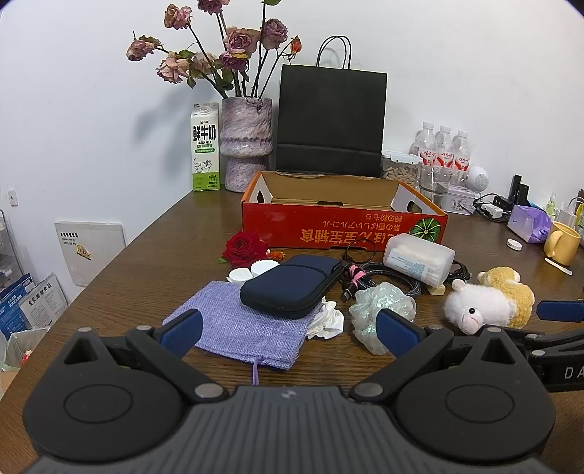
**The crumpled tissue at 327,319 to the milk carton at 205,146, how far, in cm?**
About 56.3 cm

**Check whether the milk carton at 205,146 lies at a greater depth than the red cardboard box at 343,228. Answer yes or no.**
Yes

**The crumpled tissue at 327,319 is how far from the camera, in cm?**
About 24.1 cm

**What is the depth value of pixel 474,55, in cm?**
About 53.4 cm

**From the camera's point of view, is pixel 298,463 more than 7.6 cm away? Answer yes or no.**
No

